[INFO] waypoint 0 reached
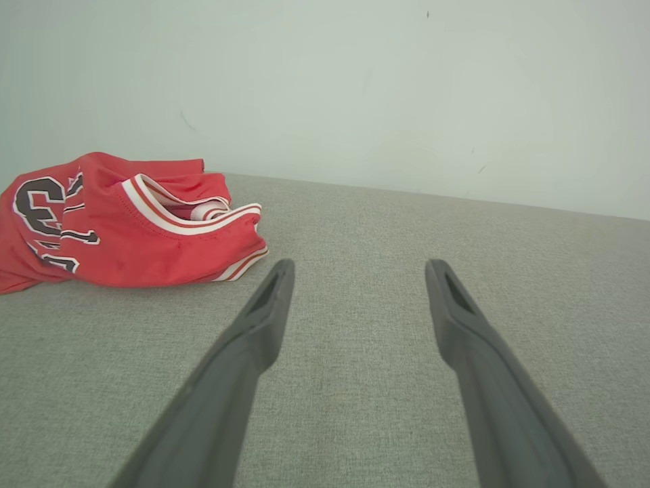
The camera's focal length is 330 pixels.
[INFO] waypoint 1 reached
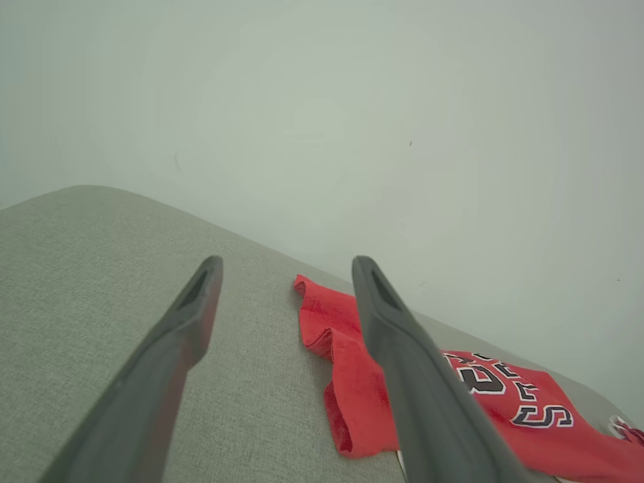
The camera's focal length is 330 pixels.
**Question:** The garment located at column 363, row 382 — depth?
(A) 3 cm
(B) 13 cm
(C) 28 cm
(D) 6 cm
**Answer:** C

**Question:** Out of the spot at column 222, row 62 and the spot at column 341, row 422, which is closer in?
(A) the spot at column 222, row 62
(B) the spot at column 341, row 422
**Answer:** B

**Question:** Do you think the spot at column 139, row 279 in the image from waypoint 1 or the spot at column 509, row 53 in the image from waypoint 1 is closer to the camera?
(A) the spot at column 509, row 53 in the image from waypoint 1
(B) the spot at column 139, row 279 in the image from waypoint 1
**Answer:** B

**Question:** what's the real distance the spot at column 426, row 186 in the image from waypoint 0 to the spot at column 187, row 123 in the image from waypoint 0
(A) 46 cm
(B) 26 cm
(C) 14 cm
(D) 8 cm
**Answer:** A

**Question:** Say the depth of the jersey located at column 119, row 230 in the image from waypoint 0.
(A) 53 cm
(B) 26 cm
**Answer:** B

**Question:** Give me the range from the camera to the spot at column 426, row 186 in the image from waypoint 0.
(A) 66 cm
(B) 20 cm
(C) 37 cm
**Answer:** A

